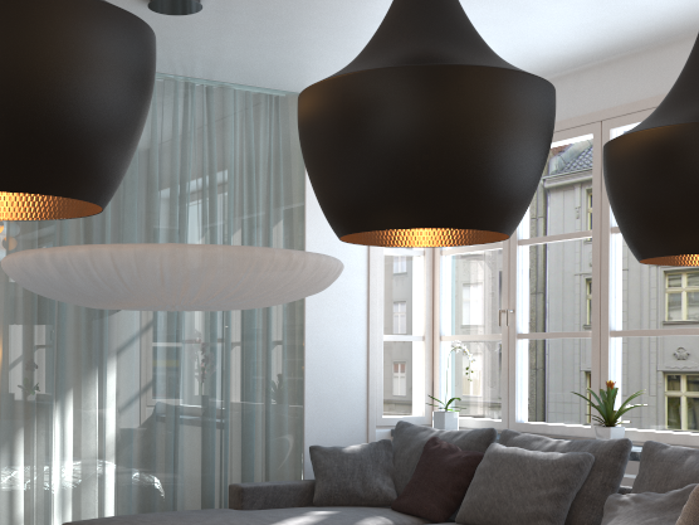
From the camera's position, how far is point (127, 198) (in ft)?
19.5

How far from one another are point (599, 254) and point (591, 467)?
4.39ft

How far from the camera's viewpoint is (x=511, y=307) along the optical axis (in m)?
6.46

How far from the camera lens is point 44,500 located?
555cm

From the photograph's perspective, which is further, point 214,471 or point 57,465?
point 214,471

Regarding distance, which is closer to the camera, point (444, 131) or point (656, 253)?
point (444, 131)

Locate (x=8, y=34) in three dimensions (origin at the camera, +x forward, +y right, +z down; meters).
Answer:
(1.26, -0.39, -0.26)

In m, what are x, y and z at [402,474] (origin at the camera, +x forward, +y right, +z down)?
(5.99, 0.29, 1.14)

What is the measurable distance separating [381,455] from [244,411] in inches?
32.2

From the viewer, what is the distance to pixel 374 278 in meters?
6.81

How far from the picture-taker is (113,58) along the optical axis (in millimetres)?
1351

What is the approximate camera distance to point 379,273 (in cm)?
684

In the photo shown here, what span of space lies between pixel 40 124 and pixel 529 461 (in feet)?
13.8

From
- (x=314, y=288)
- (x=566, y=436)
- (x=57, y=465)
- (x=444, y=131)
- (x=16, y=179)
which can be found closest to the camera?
(x=16, y=179)

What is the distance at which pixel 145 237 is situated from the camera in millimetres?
5991

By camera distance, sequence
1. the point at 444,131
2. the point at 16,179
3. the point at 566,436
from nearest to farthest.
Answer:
1. the point at 16,179
2. the point at 444,131
3. the point at 566,436

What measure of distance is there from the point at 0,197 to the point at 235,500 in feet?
14.6

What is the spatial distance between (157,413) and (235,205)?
1259 millimetres

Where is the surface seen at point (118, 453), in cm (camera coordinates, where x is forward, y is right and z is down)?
(580, -123, 102)

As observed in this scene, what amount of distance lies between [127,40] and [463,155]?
0.53 metres

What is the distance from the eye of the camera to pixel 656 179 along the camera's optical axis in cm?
210

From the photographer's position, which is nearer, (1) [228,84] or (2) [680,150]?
(2) [680,150]

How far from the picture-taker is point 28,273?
436 cm
